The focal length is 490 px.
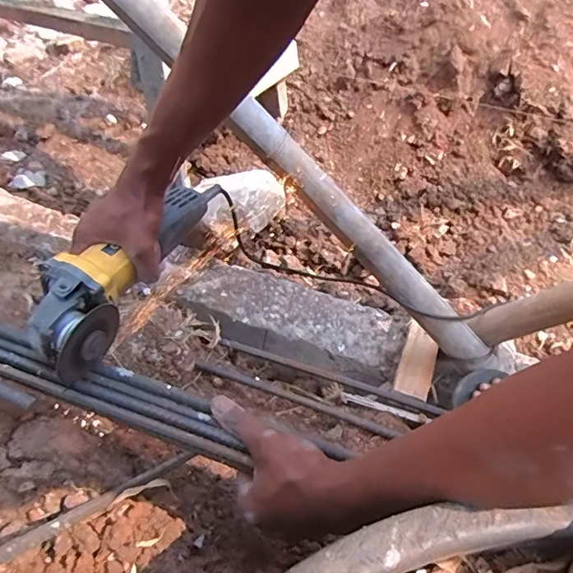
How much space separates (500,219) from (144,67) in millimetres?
868

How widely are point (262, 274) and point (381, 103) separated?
58.9 centimetres

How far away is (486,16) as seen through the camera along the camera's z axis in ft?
4.194

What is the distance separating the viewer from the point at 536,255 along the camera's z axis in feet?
3.762

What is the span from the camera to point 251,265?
3.538ft

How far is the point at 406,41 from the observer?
4.207 feet

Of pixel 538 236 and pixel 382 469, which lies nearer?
pixel 382 469

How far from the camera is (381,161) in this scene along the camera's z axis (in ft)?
4.110

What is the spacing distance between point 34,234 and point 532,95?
47.13 inches

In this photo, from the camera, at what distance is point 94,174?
1.312 metres

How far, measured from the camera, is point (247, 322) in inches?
37.97

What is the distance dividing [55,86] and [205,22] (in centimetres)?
153.2

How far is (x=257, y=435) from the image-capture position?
409 mm

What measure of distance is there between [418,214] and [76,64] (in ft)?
4.414

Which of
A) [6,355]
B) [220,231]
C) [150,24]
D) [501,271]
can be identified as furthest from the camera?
[501,271]

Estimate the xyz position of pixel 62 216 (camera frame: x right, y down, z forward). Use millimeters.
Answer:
(-533, -165, 1165)

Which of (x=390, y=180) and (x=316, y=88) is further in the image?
(x=316, y=88)

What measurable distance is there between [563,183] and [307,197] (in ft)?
2.802

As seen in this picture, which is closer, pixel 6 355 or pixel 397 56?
pixel 6 355

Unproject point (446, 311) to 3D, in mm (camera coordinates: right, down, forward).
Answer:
(258, 40, 789)

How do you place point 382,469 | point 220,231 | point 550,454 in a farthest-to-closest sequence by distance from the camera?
point 220,231
point 382,469
point 550,454

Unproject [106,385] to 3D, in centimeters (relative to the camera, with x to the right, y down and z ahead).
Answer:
(-17.0, 9.3, 45.7)

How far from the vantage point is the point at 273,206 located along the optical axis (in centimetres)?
106.6
